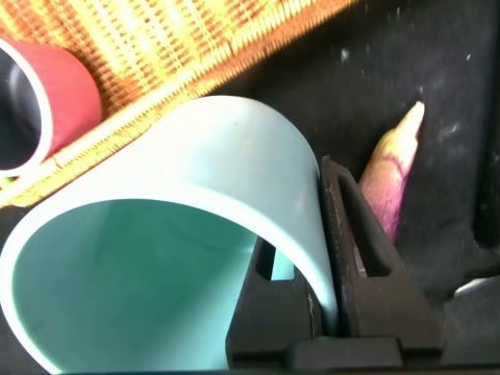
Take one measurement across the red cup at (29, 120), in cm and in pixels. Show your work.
Real span ≈ 7.7 cm
Endpoints: (29, 43), (29, 169)
Span in pixels = 169 - 43 = 126 px
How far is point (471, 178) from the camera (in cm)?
23.9
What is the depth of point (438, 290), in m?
0.27
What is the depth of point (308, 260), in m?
0.07
